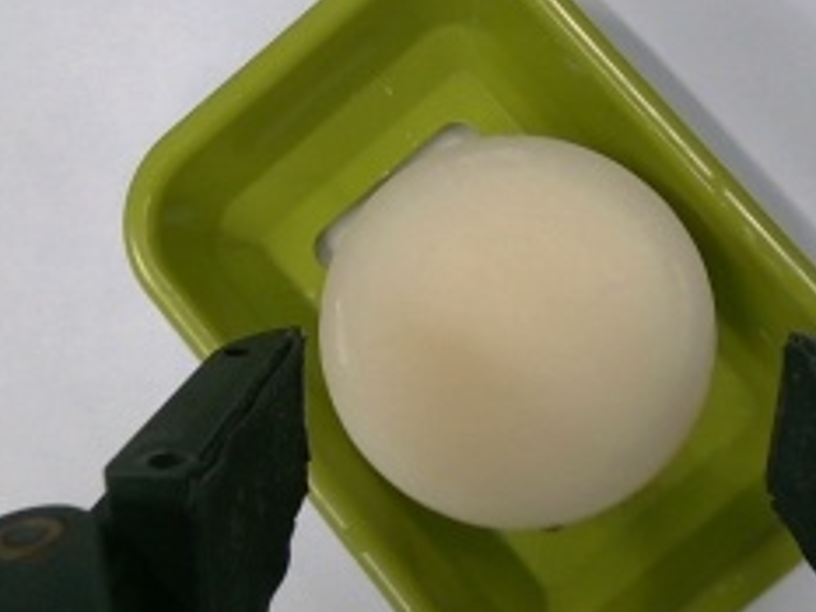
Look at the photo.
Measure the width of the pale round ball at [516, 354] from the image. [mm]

62 millimetres

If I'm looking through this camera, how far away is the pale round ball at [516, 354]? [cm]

11.4 centimetres

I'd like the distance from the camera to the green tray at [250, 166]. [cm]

14.8 centimetres

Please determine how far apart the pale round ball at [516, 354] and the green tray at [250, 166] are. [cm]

6.9 centimetres

